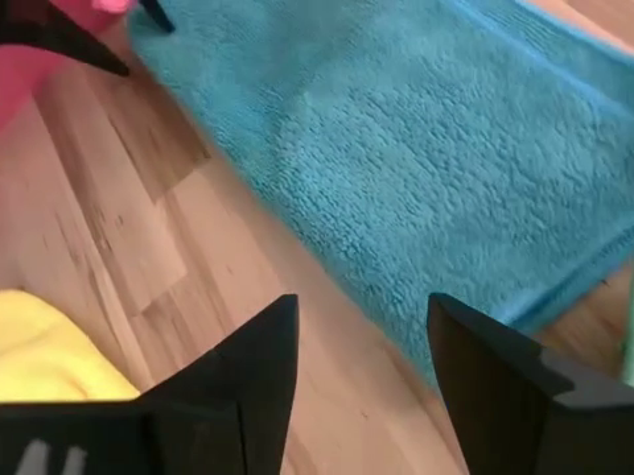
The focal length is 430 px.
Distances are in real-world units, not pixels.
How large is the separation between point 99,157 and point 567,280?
0.889 ft

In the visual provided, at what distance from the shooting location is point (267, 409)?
0.238ft

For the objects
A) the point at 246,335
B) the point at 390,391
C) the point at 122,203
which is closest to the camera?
the point at 246,335

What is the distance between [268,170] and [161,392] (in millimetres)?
171

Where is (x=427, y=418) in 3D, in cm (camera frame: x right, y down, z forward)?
(4.4, 7.2, 16.8)

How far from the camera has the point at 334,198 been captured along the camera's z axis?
0.203 meters

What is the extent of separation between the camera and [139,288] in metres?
0.237

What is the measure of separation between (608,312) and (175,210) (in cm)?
21.2

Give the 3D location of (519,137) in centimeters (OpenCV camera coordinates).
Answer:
(8.7, -4.3, 18.1)

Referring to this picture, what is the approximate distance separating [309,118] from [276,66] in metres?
0.045

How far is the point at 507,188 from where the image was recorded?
177 mm

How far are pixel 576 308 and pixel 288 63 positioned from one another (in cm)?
18.6

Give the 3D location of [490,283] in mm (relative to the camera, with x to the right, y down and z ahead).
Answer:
(70, 18, 170)

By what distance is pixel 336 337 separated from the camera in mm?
190

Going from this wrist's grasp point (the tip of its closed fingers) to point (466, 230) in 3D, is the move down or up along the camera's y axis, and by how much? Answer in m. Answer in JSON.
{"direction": "up", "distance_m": 0.022}

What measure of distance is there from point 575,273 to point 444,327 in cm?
10.0

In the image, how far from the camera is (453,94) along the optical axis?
0.197m

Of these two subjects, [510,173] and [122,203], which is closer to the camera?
[510,173]

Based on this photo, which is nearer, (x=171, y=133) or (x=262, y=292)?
(x=262, y=292)

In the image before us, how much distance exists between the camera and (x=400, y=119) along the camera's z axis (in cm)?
20.4

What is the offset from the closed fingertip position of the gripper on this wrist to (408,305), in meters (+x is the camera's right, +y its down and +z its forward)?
(0.025, 0.009, 0.068)

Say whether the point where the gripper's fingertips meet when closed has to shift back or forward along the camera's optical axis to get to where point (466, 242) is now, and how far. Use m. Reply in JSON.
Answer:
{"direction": "forward", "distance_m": 0.069}

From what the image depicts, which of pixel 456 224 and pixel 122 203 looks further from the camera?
pixel 122 203

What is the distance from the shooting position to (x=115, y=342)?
0.764 feet

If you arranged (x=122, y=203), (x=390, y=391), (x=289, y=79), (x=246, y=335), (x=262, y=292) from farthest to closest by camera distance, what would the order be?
1. (x=122, y=203)
2. (x=289, y=79)
3. (x=262, y=292)
4. (x=390, y=391)
5. (x=246, y=335)

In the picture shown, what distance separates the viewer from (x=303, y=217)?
20.6cm

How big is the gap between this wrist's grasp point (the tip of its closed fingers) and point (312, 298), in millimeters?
92
